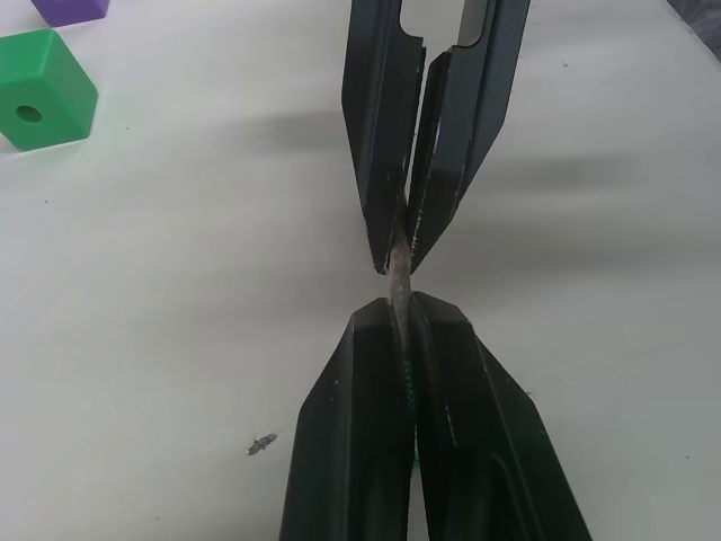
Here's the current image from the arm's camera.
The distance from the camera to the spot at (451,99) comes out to 87mm.
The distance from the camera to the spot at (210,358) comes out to 122mm.
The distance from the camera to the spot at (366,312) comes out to 82mm.
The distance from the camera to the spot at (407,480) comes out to 60mm.
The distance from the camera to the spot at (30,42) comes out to 169mm.
